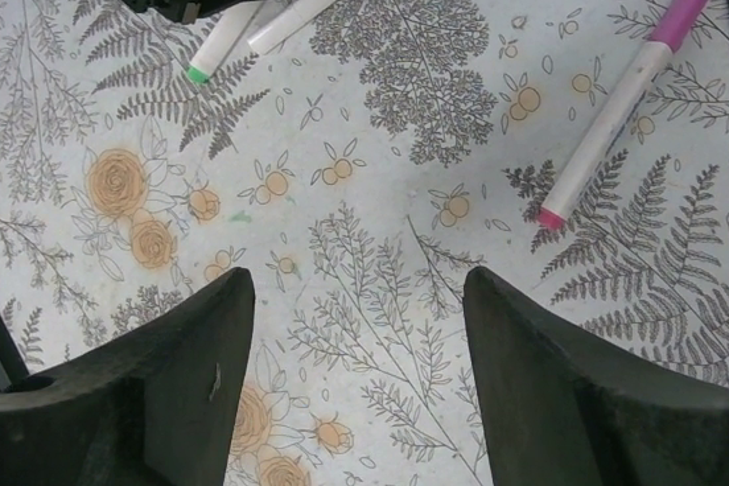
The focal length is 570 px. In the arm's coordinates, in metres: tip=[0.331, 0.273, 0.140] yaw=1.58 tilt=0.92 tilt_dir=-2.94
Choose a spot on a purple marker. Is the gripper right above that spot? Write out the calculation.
Purple marker: pixel (660, 48)
Going straight down, the gripper lands at: (431, 252)
Offset right in the picture ~ 0.102 m
Offset up in the picture ~ 0.089 m
Picture right, in the arm's axes = (cos(yaw), sin(yaw)) = (cos(1.58), sin(1.58)) = (-0.009, 1.000)
Picture up, in the arm's axes = (-sin(yaw), cos(yaw)) = (-1.000, -0.009)
Move = offset right * picture right + offset up * picture up = 0.102 * (-0.009, 1.000) + 0.089 * (-1.000, -0.009) = (-0.090, 0.101) m
New position = tip + move = (0.331, 0.273) + (-0.090, 0.101) = (0.241, 0.374) m
Length of the move = sqrt((-0.090)**2 + 0.101**2) = 0.135 m
Lined up (within 0.02 m)? 0.135 >= 0.02, so no
